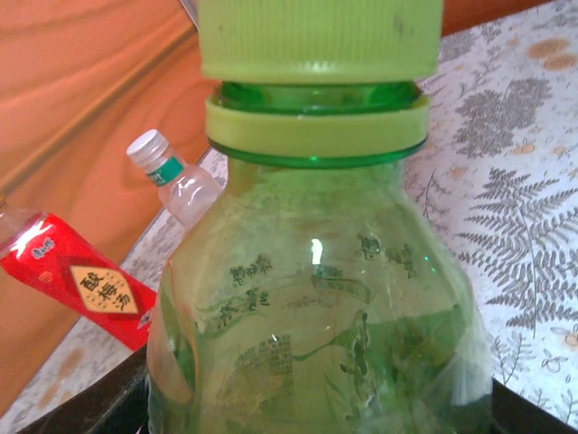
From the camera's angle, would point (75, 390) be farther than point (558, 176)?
Yes

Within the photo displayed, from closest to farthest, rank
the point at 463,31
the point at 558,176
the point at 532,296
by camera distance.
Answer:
1. the point at 532,296
2. the point at 558,176
3. the point at 463,31

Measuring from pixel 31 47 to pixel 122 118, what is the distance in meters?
0.16

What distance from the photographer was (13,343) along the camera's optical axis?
1.589ft

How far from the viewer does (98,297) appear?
0.32 meters

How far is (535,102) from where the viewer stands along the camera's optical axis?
0.35 m

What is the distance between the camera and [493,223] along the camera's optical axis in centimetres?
28.1

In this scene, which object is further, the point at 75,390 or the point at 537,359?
the point at 75,390

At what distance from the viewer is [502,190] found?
29.8cm

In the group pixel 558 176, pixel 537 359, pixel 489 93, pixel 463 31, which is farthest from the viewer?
pixel 463 31

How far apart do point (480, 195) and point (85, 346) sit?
19.26 inches

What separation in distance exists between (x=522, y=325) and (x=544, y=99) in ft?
0.82

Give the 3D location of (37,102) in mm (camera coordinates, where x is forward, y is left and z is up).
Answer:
(515, 372, 167)

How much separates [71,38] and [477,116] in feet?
1.97

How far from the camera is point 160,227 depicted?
582 millimetres

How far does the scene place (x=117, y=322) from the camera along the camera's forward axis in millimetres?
330

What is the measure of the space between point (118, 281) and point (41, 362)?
0.947 feet

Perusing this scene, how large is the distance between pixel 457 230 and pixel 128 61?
61.6 centimetres

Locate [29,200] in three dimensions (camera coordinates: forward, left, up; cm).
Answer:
(50.5, 37.7, 2.3)

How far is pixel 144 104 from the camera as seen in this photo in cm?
65.2

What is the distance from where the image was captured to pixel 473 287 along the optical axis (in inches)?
9.99

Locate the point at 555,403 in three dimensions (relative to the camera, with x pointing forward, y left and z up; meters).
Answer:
(0.188, -0.143, -0.101)

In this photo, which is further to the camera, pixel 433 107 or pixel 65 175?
pixel 65 175
